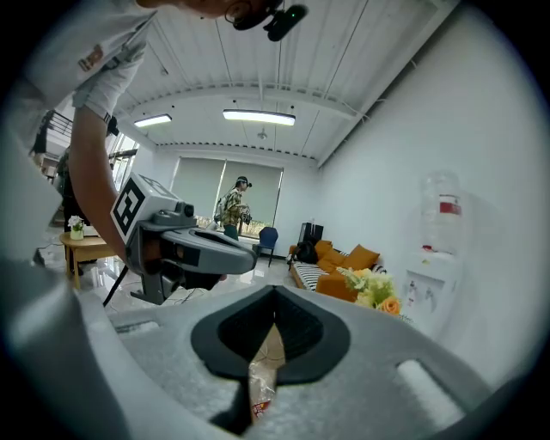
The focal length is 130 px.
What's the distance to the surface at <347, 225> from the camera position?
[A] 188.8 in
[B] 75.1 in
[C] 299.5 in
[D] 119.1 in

B

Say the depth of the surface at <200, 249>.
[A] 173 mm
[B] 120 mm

B

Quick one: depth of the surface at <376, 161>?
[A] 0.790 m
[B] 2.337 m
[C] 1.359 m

C

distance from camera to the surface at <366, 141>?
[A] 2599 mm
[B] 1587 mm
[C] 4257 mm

B

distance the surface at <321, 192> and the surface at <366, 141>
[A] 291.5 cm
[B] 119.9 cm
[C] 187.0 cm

C

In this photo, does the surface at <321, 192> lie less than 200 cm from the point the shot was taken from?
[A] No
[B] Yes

A

